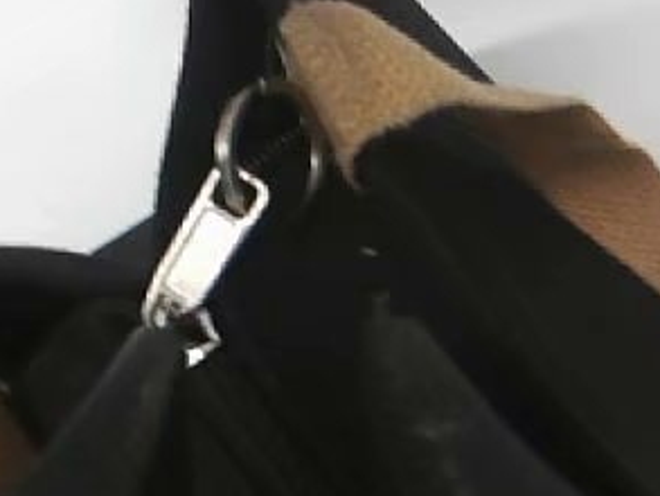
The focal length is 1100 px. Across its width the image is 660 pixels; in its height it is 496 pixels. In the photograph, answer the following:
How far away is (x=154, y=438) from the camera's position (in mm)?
97

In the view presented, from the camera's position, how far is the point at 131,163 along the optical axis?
0.399 m

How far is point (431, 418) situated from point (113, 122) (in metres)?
0.325

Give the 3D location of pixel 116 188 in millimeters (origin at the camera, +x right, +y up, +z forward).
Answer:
(-78, 22, 398)

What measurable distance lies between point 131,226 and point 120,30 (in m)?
0.077

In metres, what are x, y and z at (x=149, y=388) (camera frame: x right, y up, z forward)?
(-0.016, -0.013, 0.101)

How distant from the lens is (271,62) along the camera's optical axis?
17.5 centimetres

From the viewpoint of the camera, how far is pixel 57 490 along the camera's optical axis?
0.085m

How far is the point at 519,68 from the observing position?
0.375 metres

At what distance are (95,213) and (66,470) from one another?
31.8cm

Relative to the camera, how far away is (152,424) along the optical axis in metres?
0.097

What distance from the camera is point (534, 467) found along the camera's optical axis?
9.1cm

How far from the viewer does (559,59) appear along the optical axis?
37.3cm

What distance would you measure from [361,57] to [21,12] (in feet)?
0.966

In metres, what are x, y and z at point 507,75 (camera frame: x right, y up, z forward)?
(0.060, 0.059, 0.375)

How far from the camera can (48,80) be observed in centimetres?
41.3
